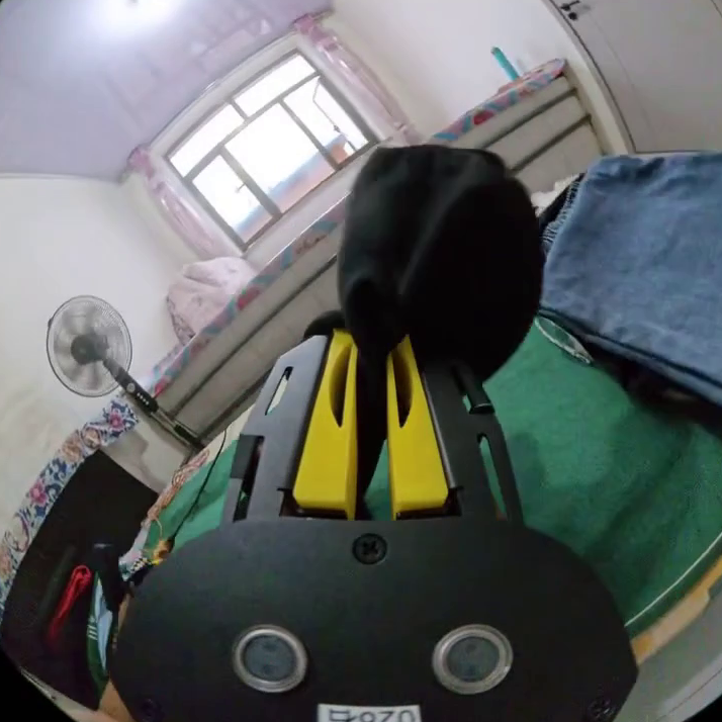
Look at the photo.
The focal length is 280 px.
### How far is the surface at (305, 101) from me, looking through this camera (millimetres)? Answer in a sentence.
The depth of the surface at (305, 101) is 2668 millimetres.

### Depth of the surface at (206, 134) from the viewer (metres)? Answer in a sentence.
In this image, the depth of the surface at (206, 134) is roughly 2.646 metres.

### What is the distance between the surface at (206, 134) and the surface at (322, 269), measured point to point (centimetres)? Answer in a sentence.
Taking depth into account, the surface at (206, 134) and the surface at (322, 269) are 325.1 centimetres apart.

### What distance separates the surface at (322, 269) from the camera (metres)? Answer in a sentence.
The camera is separated from the surface at (322, 269) by 1.420 metres.

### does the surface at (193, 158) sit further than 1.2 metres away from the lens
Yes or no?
yes

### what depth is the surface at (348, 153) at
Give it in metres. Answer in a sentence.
The range from the camera to the surface at (348, 153) is 3.085 metres.

